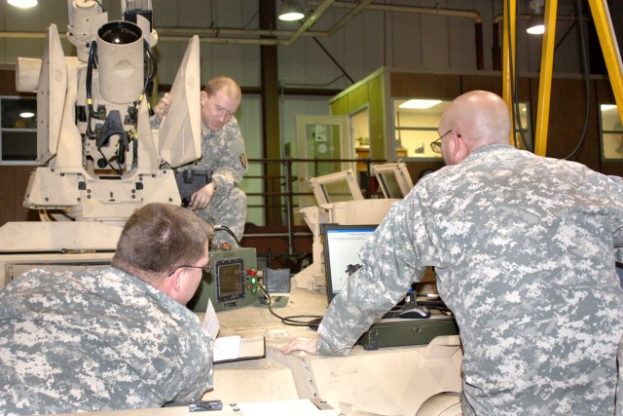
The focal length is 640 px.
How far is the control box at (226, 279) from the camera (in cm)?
277.7
